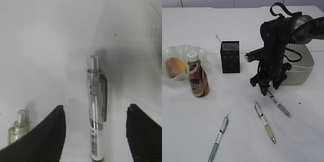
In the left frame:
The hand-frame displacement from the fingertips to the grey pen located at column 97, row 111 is 0.2 centimetres right, 1.0 centimetres down and 1.1 centimetres forward.
